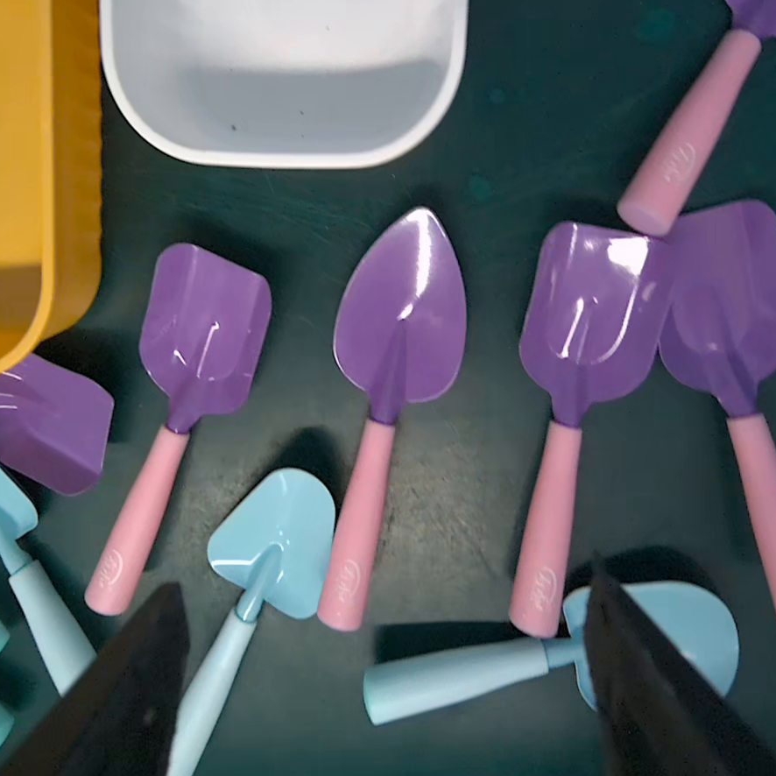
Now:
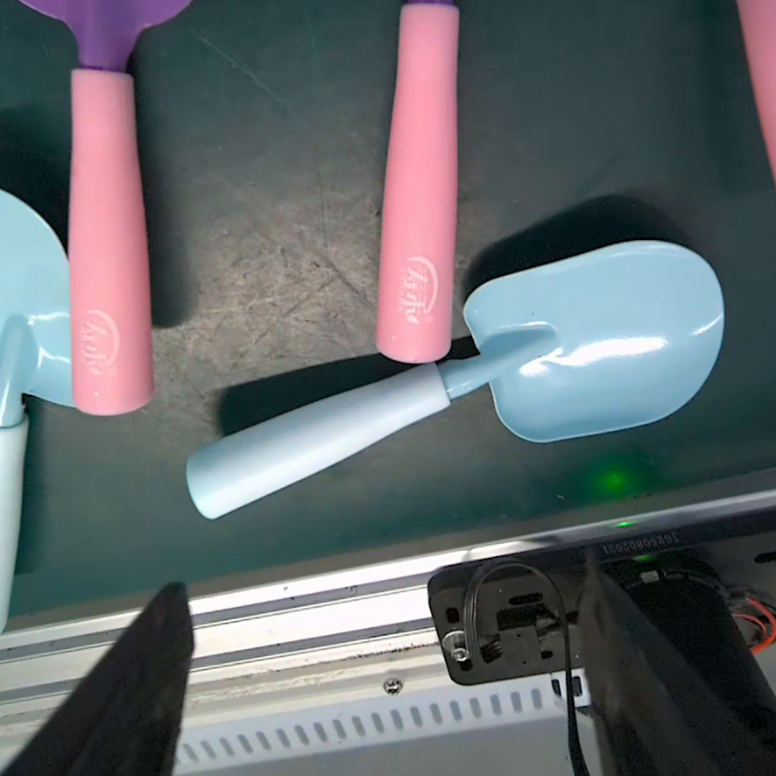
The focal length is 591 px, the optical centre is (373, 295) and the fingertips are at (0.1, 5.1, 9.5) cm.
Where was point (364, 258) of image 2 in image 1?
[502, 553]
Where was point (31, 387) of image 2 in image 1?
[268, 596]
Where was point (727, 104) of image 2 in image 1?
[735, 506]
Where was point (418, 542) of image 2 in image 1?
out of view
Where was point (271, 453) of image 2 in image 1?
[421, 681]
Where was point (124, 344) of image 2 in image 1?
[361, 585]
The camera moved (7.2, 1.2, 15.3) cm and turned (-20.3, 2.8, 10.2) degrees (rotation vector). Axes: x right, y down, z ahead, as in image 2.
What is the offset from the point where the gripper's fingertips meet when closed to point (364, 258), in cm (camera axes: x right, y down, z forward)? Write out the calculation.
In image 1: (502, 553)
Lens distortion: small
Corrected for the turn = (502, 553) rotated by (20.3, -2.8, -10.2) degrees = (485, 307)
Parallax in x = 485 - 364 = 121 px
Pixels from centre = 485 - 373 = 112 px
Depth = (focal length × move right - pixels from centre × move ahead) / parallax = (591 × 7.2 - 112 × 15.3) / 121 = (4255.2 - 1713.6) / 121 = 2541.6 / 121 = 21.0 cm
Right of the camera = (x - centre x) × depth / focal length = (364 - 373) × 21.0 / 591 = -0.3 cm
Down from the camera = (y - centre y) × depth / focal length = (258 - 295) × 21.0 / 591 = -1.3 cm
From the fingertips = (right, down, depth) - fingertips = (-0.3, -1.3, 21.0) - (0.1, 5.1, 9.5) = (-0.4, -6.4, 11.5) cm
Between the fingers? no
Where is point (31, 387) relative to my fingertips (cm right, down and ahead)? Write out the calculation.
In image 1: (268, 596)
Lens distortion: small
Corrected for the turn = (268, 596) rotated by (20.3, -2.8, -10.2) degrees = (283, 381)
Parallax in x = 283 - 31 = 252 px
Pixels from centre = 283 - 373 = -90 px
Depth = (focal length × move right - pixels from centre × move ahead) / parallax = (591 × 7.2 - (-90) × 15.3) / 252 = (4255.2 - (-1377)) / 252 = 5632.2 / 252 = 22.3 cm
Right of the camera ≈ -12.9 cm
Down from the camera ≈ 3.3 cm
From the fingertips = (right, down, depth) - fingertips = (-12.9, 3.3, 22.3) - (0.1, 5.1, 9.5) = (-13.0, -1.8, 12.8) cm
Between the fingers? no
